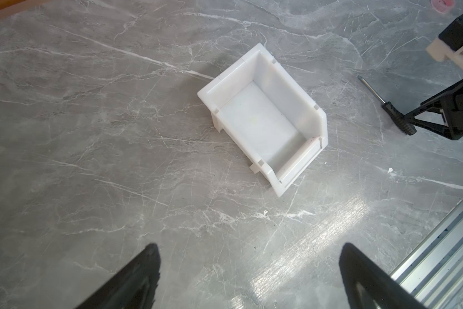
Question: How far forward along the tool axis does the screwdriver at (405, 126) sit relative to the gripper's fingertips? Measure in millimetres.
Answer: 269

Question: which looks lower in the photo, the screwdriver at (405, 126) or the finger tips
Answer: The finger tips.

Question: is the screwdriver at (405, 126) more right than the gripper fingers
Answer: Yes.

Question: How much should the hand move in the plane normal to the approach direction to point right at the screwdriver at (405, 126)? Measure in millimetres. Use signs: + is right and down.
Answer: (285, 36)

